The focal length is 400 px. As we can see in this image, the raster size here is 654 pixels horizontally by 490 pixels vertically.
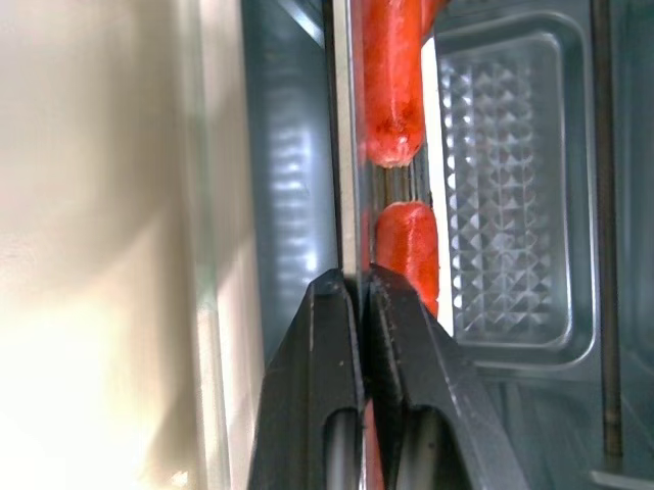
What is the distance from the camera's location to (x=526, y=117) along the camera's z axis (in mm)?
283

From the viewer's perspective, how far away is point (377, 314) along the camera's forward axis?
7.3cm

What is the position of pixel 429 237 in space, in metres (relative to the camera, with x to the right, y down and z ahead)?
(0.027, -0.002, 0.100)

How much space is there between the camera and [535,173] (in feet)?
0.923

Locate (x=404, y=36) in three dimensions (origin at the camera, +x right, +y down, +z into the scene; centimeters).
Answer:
(2.0, -5.1, 9.7)

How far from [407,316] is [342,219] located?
1.09 inches

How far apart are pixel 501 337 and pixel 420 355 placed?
0.876 feet

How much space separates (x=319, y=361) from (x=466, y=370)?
23mm

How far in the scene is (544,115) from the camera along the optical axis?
0.911ft

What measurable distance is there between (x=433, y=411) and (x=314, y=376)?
0.059 feet

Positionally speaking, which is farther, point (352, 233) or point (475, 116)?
point (475, 116)

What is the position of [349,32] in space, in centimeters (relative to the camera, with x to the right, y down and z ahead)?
(0.6, -4.8, 9.0)

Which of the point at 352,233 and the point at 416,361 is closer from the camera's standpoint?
the point at 416,361

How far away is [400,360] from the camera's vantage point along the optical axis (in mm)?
63

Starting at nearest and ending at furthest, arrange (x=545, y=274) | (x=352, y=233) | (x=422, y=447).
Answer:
(x=422, y=447) < (x=352, y=233) < (x=545, y=274)

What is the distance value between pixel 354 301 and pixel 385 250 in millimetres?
21

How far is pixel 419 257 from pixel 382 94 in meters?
0.040

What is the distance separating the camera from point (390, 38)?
0.314 ft

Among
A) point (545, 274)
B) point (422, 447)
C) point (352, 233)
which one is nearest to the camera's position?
point (422, 447)

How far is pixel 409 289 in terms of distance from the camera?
78 mm

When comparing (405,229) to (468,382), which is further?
(405,229)

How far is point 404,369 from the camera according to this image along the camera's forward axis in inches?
2.41

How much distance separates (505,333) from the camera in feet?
0.973
